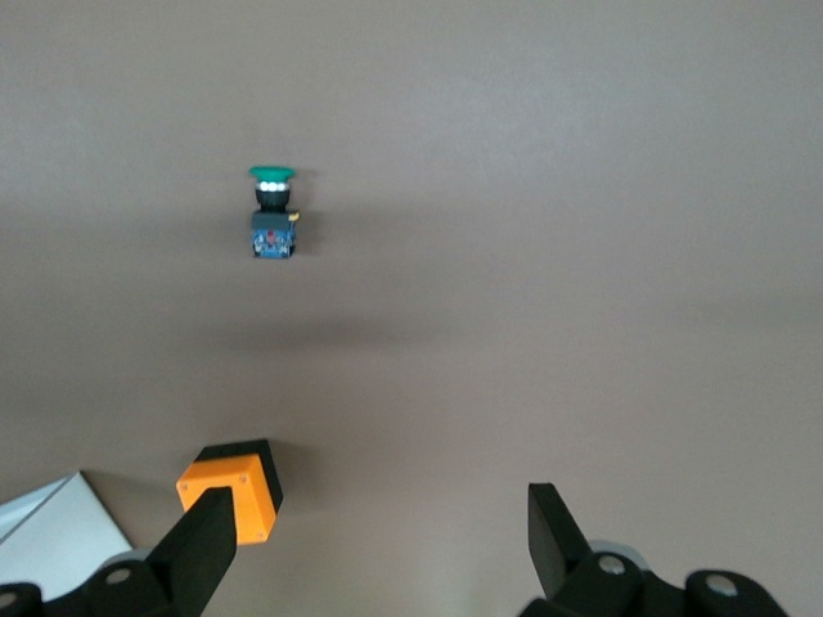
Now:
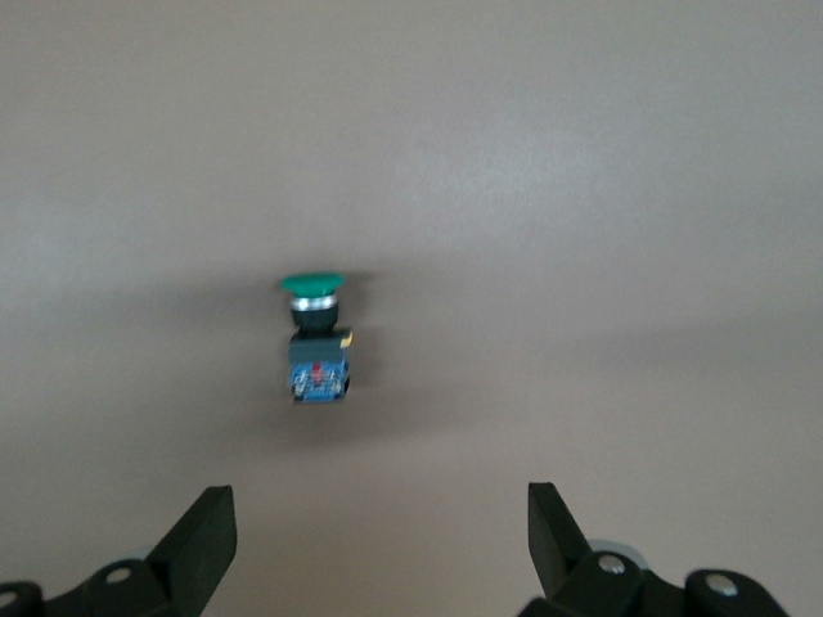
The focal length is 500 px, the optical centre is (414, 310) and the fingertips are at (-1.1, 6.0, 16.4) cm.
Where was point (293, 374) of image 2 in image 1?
[254, 237]
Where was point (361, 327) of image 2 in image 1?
[307, 209]
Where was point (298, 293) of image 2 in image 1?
[261, 178]
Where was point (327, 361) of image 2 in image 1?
[278, 230]
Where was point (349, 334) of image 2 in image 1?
[296, 213]
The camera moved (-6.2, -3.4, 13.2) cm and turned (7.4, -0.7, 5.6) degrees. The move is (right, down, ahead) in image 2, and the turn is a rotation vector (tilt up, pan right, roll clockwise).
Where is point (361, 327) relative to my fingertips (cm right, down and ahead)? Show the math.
Same point in image 1: (307, 209)
Lens distortion: small
With the camera's turn undone = (307, 209) rotated by (-7.4, 0.7, -5.6) degrees = (309, 285)
Shift in x = 309 - 361 = -52 px
Pixels from centre = 309 - 414 = -105 px
Depth = (focal length * move right - pixels from centre * move ahead) / shift = (500 * (-6.2) - (-105) * 13.2) / (-52) = (-3100 - (-1386)) / (-52) = -1714 / (-52) = 33.0 cm
Right of the camera = (x - centre x) * depth / focal length = (361 - 414) * 33.0 / 500 = -3.5 cm
Down from the camera = (y - centre y) * depth / focal length = (327 - 310) * 33.0 / 500 = 1.1 cm
Offset = (right, down, depth) - fingertips = (-3.5, 1.1, 33.0) - (-1.1, 6.0, 16.4) = (-2.4, -4.9, 16.6) cm
Is that point where the fingertips would close? no
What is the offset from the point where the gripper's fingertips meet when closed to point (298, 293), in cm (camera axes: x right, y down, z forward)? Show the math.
Same point in image 1: (261, 178)
Lens distortion: small
With the camera's turn undone = (261, 178) rotated by (-7.4, 0.7, -5.6) degrees = (262, 260)
Shift in x = 262 - 298 = -36 px
Pixels from centre = 262 - 414 = -152 px
Depth = (focal length * move right - pixels from centre * move ahead) / shift = (500 * (-6.2) - (-152) * 13.2) / (-36) = (-3100 - (-2006.4)) / (-36) = -1093.6 / (-36) = 30.4 cm
Right of the camera = (x - centre x) * depth / focal length = (298 - 414) * 30.4 / 500 = -7.1 cm
Down from the camera = (y - centre y) * depth / focal length = (293 - 310) * 30.4 / 500 = -1.0 cm
Offset = (right, down, depth) - fingertips = (-7.1, -1.0, 30.4) - (-1.1, 6.0, 16.4) = (-6.0, -7.0, 14.0) cm
Is that point where the fingertips would close? no
